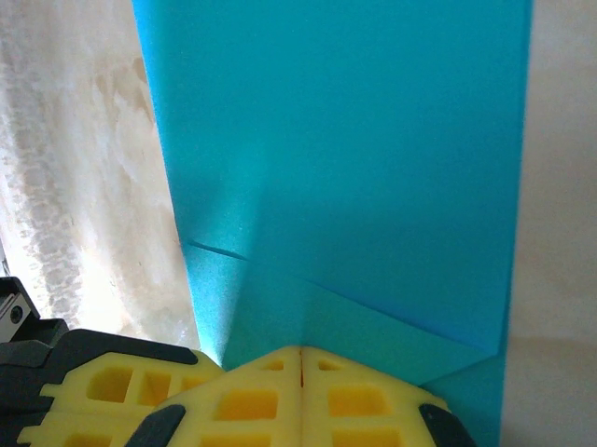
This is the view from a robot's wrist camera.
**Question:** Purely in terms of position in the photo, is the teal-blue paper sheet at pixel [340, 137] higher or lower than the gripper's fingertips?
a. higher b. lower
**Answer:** a. higher

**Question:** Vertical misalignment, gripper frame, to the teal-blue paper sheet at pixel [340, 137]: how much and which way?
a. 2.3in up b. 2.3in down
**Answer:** a. 2.3in up

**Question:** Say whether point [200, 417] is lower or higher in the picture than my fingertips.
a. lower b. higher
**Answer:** a. lower

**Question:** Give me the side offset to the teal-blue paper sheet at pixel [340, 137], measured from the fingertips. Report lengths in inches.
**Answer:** 0.3in to the right

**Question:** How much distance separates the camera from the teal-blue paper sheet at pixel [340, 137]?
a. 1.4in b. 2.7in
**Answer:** b. 2.7in

